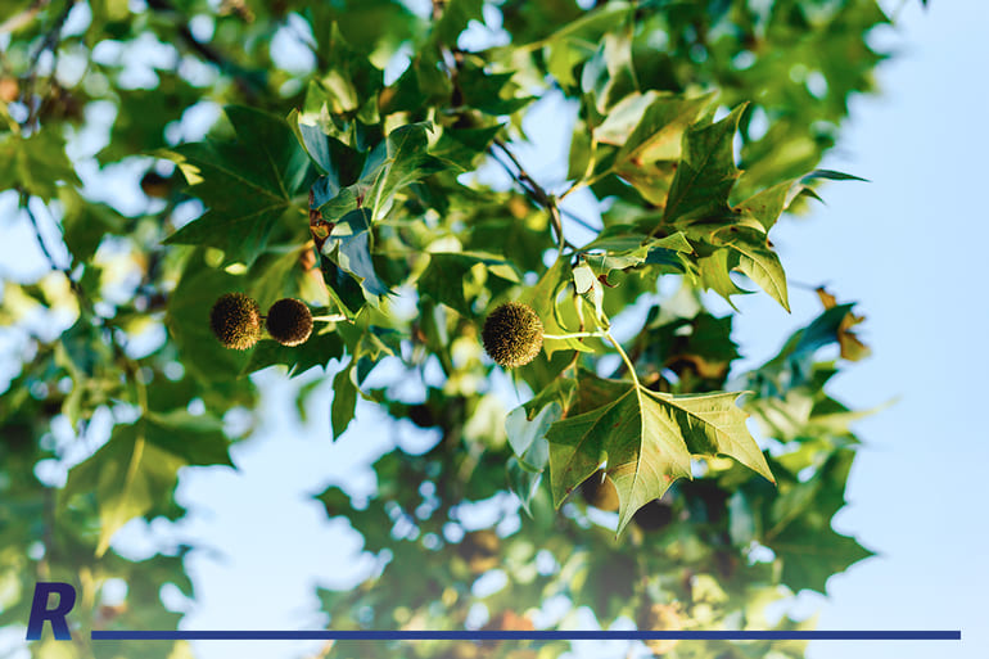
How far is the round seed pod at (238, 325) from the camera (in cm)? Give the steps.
Endpoints: (235, 292), (235, 350)
Actual size ≈ 3.0 cm
Size in pixels = 350 - 292 = 58 px
Focal length ≈ 1750 px
Distance = focal length · actual size / size in pixels = 1750 · 3.0 / 58 = 90.5 cm
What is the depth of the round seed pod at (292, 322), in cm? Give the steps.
Endpoints: (289, 298), (289, 346)
Actual size ≈ 2.5 cm
Size in pixels = 346 - 298 = 48 px
Distance = focal length · actual size / size in pixels = 1750 · 2.5 / 48 = 91.1 cm
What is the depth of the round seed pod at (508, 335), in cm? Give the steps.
Endpoints: (511, 301), (511, 368)
Actual size ≈ 3.4 cm
Size in pixels = 368 - 301 = 67 px
Distance = focal length · actual size / size in pixels = 1750 · 3.4 / 67 = 88.8 cm
